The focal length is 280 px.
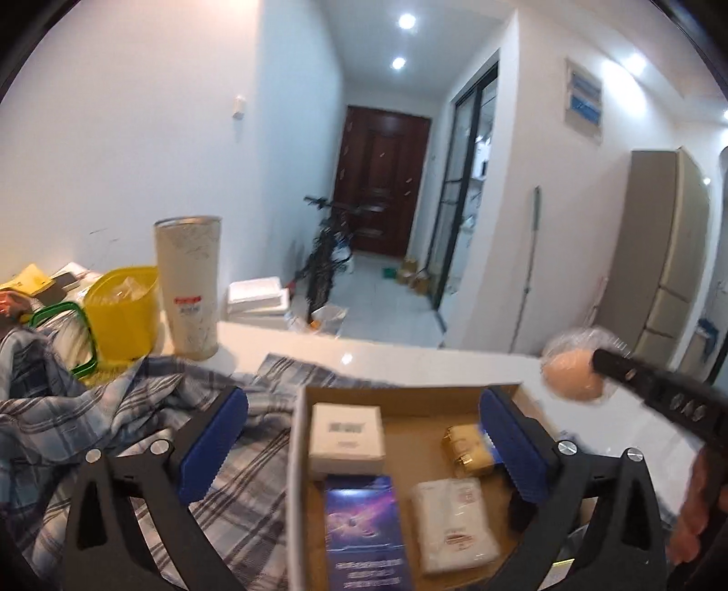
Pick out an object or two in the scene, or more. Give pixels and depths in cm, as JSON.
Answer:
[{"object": "open cardboard box", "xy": [298, 454], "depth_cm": 17.6}, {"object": "checked cloth", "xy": [136, 418], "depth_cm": 16.7}]

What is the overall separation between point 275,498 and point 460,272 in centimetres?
260.5

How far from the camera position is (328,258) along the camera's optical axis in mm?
2414

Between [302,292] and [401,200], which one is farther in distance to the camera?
[401,200]

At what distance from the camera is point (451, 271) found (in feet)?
8.349

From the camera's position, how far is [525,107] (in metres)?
0.999

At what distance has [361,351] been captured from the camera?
0.397 m

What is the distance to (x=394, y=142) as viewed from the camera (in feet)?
11.398

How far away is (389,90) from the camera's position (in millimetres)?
3043

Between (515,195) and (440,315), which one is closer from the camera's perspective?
(515,195)

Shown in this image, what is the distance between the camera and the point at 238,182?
1.125 meters

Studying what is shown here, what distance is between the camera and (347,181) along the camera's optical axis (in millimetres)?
3728

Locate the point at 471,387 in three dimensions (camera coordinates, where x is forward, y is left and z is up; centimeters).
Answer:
(26.5, -11.1, -8.3)

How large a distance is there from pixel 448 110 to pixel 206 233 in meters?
3.425

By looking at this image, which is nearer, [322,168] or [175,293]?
[175,293]

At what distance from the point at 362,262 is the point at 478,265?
2394 mm

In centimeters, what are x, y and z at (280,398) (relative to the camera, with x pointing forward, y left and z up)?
(25.8, 8.2, -9.1)

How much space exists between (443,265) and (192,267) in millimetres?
2449
